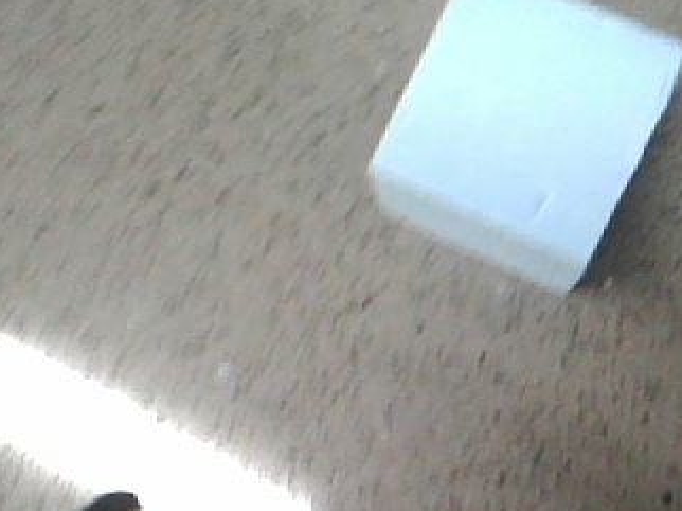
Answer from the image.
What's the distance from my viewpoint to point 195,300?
About 0.313 m.
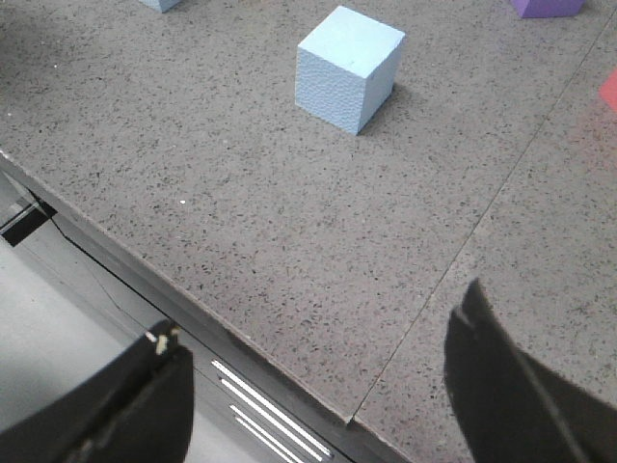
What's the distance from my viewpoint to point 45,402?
About 1.053 m.
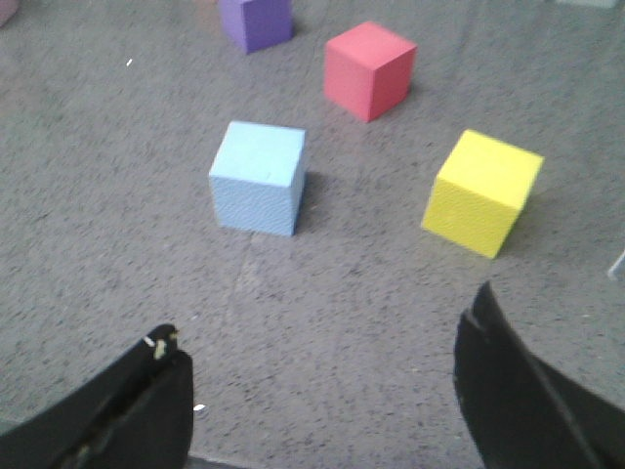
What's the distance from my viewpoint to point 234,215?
About 0.370 m.
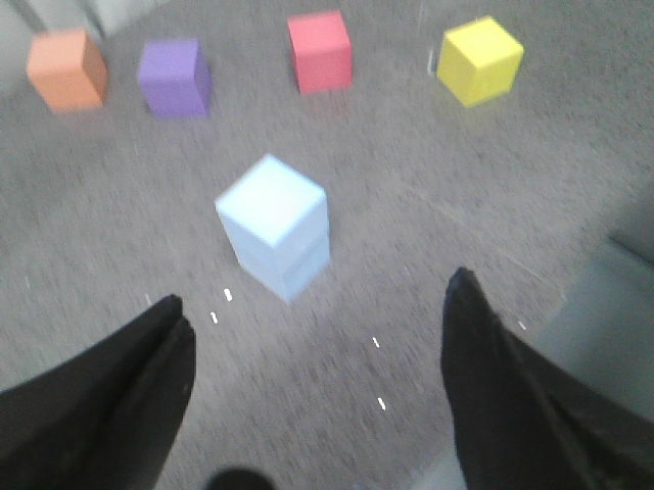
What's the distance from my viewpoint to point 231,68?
About 0.612 m.
